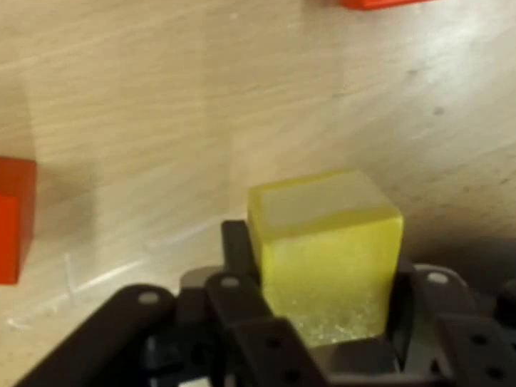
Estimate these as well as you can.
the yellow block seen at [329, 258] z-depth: 131 millimeters
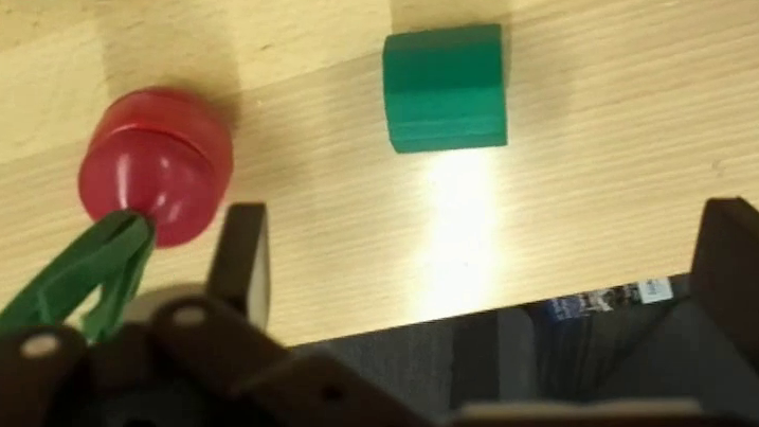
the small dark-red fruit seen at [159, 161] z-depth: 251 millimeters
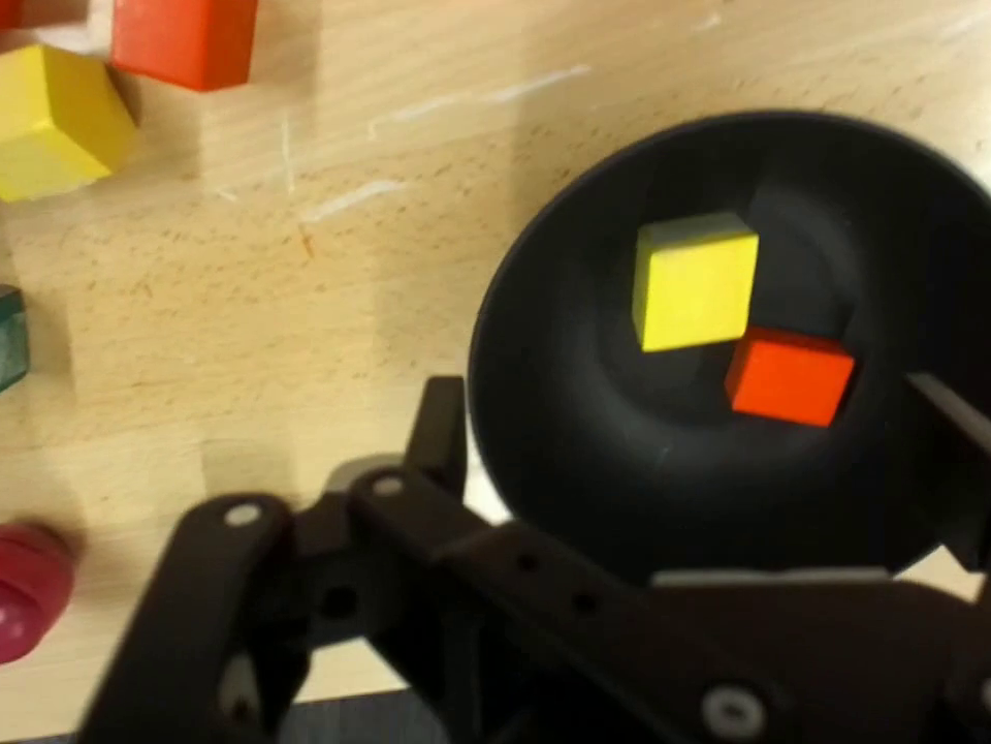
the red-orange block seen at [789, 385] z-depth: 272 millimeters
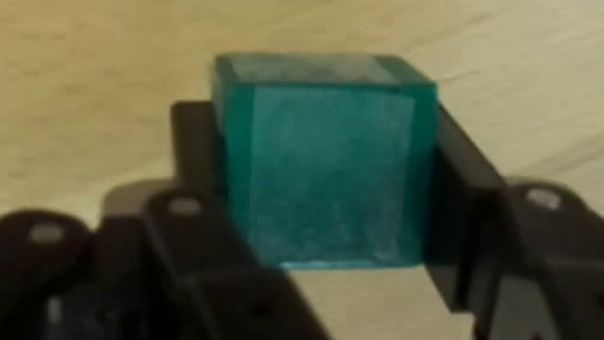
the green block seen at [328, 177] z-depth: 141 millimeters
